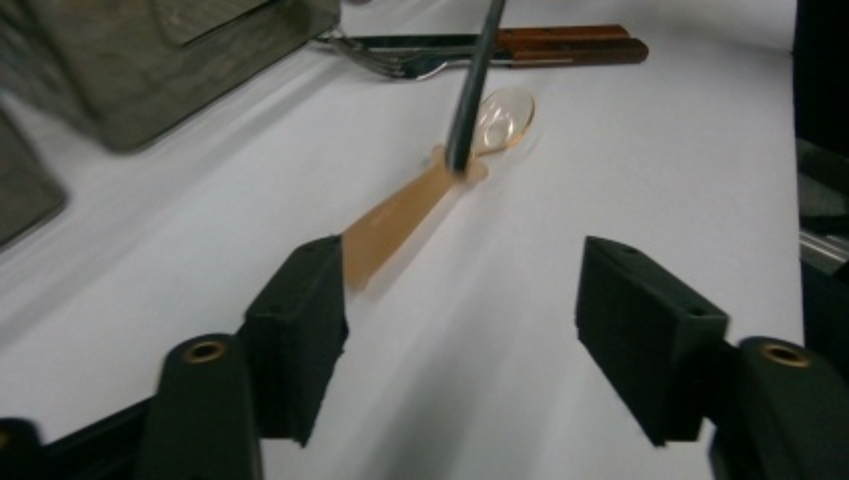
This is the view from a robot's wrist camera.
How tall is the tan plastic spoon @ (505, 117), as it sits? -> 1.5 cm.
